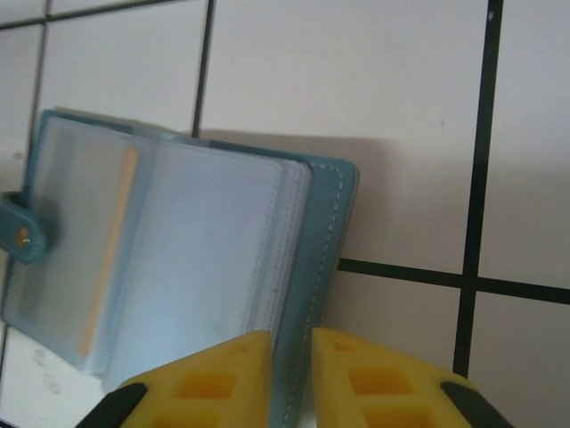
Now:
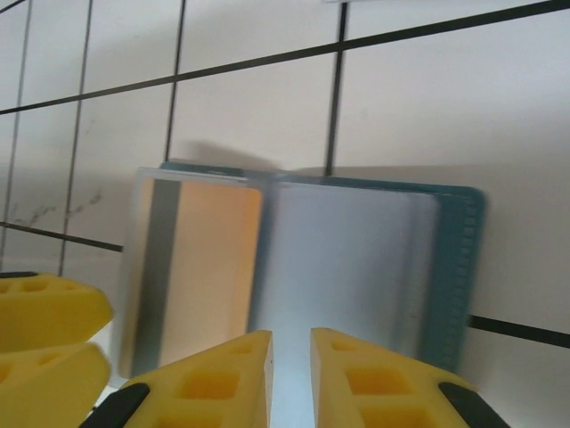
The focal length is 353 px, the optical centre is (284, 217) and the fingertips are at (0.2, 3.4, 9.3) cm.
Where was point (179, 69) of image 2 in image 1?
[50, 8]
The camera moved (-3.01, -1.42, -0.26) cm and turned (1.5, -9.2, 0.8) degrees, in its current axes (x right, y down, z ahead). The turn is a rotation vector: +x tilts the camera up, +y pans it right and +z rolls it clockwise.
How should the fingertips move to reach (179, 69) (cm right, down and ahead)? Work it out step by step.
In image 1: (50, 8)
Lens distortion: small
Corrected for the turn = (50, 8) rotated by (-1.5, 9.2, -0.8) degrees = (124, 40)
Parallax in x = 124 − 179 = -55 px
Pixels from centre = 124 − 284 = -160 px
Depth = (focal length × move right − pixels from centre × move ahead) / parallax = (353 × (-3.01) − (-160) × (-0.26)) / (-55) = (-1062.53 − 41.6) / (-55) = -1104.13 / (-55) = 20.1 cm
Right of the camera = (x − centre x) × depth / focal length = (179 − 284) × 20.1 / 353 = -6.0 cm
Down from the camera = (y − centre y) × depth / focal length = (69 − 217) × 20.1 / 353 = -8.4 cm
From the fingertips = (right, down, depth) − fingertips = (-6.0, -8.4, 20.1) − (0.2, 3.4, 9.3) = (-6.2, -11.8, 10.8) cm
If I closed now, would that point be between the fingertips? no
